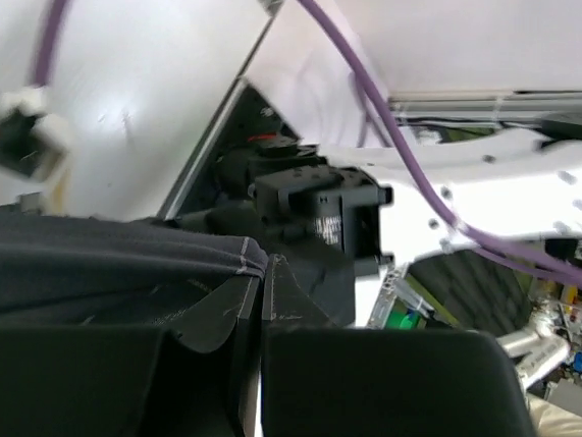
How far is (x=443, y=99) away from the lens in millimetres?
638

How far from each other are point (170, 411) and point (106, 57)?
38.9 cm

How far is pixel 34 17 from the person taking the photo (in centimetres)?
30.8

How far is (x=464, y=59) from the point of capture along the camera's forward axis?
55.3 centimetres

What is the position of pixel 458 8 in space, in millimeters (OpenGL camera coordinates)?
(204, 256, -482)

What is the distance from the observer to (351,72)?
24.06 inches

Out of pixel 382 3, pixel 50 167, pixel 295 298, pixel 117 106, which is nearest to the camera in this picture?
pixel 295 298

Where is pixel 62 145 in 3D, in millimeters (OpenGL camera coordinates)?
(-101, 32, -172)

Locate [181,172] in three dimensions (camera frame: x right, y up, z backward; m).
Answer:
(-0.120, 0.050, -0.434)

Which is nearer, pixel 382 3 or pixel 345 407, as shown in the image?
pixel 345 407

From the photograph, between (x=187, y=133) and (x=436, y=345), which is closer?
(x=436, y=345)

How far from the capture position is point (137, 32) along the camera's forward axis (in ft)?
1.22

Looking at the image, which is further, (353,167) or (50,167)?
(353,167)

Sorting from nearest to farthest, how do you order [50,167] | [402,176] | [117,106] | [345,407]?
[345,407]
[50,167]
[402,176]
[117,106]

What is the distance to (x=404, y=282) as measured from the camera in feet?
2.84

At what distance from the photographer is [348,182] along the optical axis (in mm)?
257

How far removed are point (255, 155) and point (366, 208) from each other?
19.0 cm

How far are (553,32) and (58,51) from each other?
523 millimetres

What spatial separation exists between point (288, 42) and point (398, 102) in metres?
0.26

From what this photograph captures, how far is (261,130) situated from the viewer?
494 millimetres

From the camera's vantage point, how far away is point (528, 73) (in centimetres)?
53.0

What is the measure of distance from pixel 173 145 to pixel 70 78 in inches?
4.57

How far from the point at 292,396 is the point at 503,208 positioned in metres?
0.28
